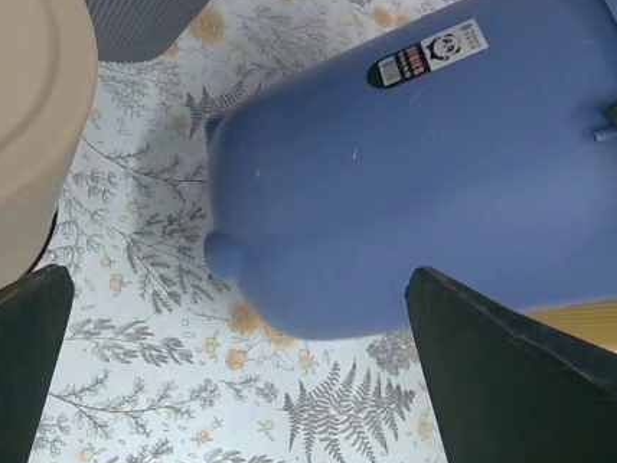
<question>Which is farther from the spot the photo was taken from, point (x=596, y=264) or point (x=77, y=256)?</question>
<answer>point (x=77, y=256)</answer>
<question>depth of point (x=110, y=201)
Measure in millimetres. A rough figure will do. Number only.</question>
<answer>472</answer>
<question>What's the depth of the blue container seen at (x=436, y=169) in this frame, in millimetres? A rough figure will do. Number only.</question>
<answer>321</answer>
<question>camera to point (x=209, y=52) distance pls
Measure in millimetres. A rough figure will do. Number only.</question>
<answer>560</answer>
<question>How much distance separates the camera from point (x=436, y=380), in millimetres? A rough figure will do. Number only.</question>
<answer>135</answer>
